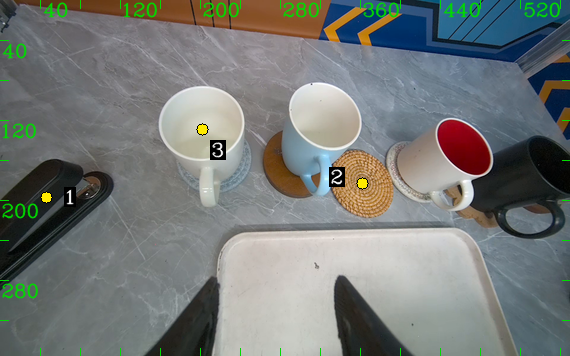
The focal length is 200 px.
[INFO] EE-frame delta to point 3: Left: 10cm, up: 2cm, forward: 20cm
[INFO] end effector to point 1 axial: 12cm
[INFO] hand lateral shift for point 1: Left: 24cm
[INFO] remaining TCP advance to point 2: 22cm
